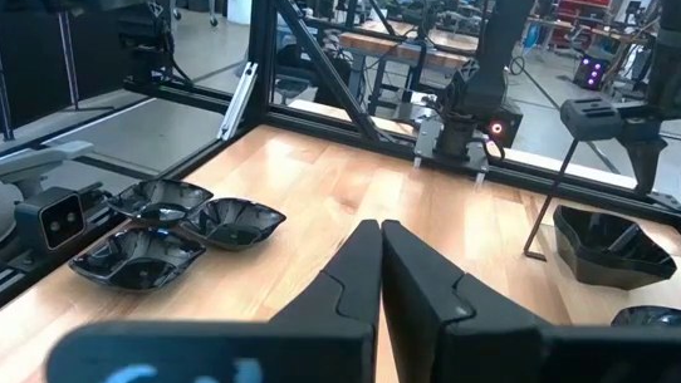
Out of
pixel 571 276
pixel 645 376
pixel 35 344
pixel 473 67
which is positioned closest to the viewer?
pixel 645 376

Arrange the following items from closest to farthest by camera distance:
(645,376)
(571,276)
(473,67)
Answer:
1. (645,376)
2. (571,276)
3. (473,67)

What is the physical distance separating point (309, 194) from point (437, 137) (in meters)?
0.24

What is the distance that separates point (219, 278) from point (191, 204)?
100 millimetres

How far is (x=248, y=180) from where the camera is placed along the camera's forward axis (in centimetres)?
53.5

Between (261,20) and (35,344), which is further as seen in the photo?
(261,20)

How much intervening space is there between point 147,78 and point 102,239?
1.604ft

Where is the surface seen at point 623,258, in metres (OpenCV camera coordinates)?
(0.250, 0.059, 0.370)

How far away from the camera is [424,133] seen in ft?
2.10

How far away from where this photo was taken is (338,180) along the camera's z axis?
1.849ft

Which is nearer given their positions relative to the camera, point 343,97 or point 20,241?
point 20,241

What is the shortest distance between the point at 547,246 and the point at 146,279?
0.38 m

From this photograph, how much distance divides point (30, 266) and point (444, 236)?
1.287 ft

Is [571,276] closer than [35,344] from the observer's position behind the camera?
No

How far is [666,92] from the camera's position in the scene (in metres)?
0.37

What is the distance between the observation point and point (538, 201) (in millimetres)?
572

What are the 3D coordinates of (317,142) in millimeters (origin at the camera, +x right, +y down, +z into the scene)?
(-38, -79, 672)

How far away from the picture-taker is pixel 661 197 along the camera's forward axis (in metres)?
0.61

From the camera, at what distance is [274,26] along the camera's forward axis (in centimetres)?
64.8

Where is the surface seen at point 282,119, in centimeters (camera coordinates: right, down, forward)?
(-10.1, -12.3, 71.1)

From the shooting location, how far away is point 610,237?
1.320 feet

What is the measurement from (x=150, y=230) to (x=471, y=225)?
35.1cm

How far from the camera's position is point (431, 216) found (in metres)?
0.50
